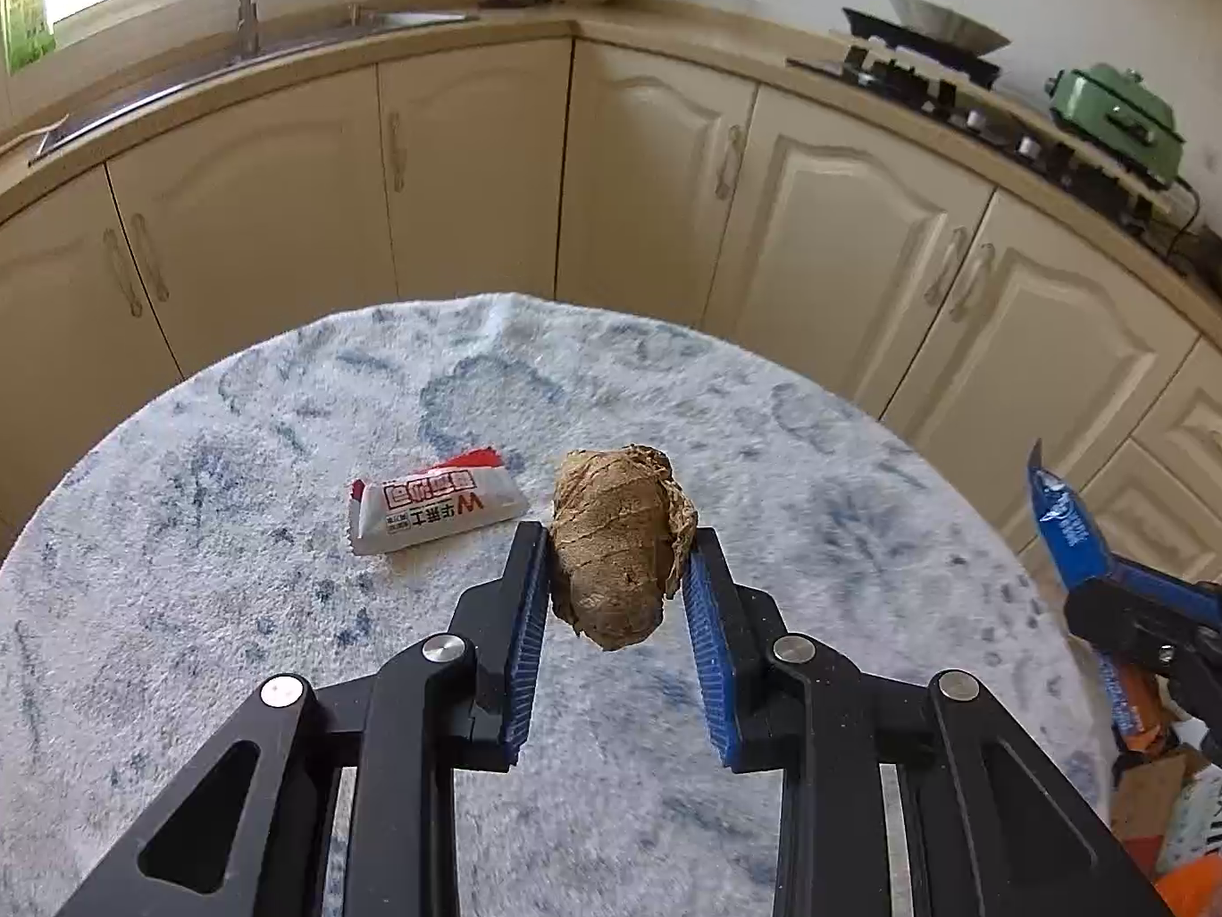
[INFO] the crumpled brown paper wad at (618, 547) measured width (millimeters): 27
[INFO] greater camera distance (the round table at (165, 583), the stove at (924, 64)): stove
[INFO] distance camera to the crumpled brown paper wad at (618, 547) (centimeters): 10.7
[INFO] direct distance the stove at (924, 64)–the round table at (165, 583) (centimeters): 101.9
